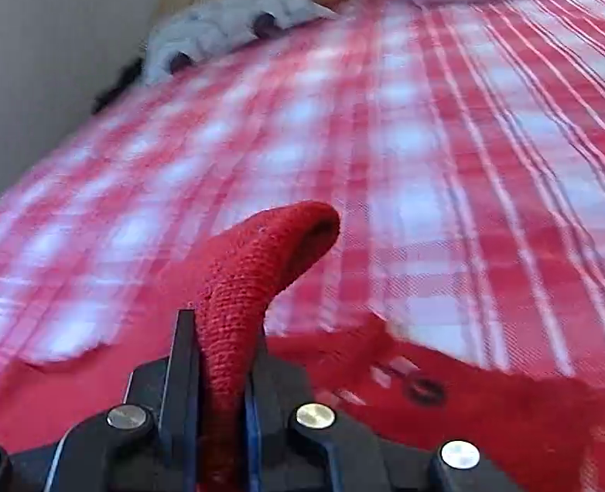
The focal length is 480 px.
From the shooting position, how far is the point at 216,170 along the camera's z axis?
0.615 m

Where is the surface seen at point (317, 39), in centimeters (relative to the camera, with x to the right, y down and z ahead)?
(5.0, -49.8, 108.4)

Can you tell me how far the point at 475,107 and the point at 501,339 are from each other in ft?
1.223

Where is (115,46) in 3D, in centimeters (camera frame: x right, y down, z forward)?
(-79.2, -86.8, 181.2)

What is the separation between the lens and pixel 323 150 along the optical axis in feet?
1.917

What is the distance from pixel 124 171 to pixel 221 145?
0.590 ft

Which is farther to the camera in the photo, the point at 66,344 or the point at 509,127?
the point at 509,127

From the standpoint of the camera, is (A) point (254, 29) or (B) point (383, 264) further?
(A) point (254, 29)

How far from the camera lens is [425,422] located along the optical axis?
0.819ft

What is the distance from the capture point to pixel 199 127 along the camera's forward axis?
81.5cm

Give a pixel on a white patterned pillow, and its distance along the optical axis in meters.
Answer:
[247, 15], 1.220 meters

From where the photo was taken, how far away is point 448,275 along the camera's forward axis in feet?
1.161

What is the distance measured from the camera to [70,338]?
40.7cm

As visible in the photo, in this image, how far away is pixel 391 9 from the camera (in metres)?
1.134

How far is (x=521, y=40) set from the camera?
723 mm

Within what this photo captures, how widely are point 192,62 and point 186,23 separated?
0.140m

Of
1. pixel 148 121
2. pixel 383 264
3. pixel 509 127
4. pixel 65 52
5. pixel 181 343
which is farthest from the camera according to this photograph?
pixel 65 52

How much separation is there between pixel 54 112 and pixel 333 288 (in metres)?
1.902
